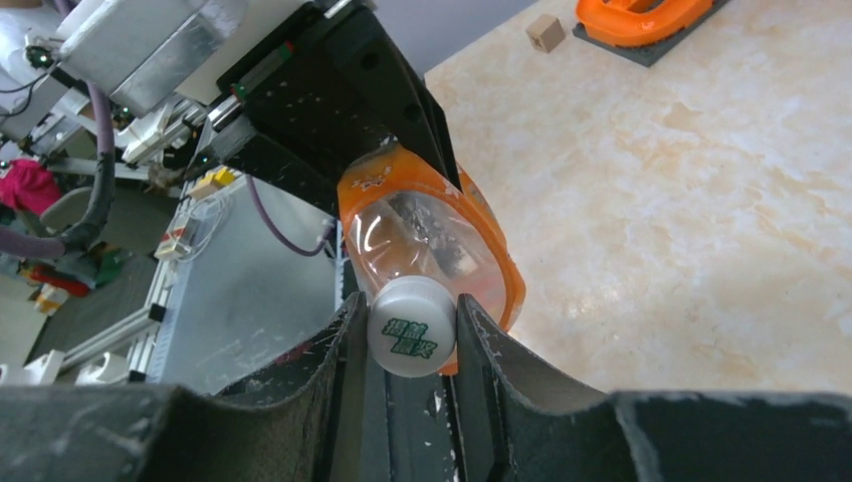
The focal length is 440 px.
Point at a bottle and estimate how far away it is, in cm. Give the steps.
Position in the image: (421, 228)
Endpoints: (354, 273), (505, 240)
Apparent size = √((505 − 354)² + (273 − 240)²) = 155 px
True size ≈ 6.7 cm
Depth = focal length × true size / apparent size = 440 × 6.7 / 155 = 19.0 cm
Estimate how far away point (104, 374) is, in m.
0.704
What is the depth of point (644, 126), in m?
0.417
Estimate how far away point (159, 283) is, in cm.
79.7
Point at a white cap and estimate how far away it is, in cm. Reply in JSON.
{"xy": [412, 313], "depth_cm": 12.2}
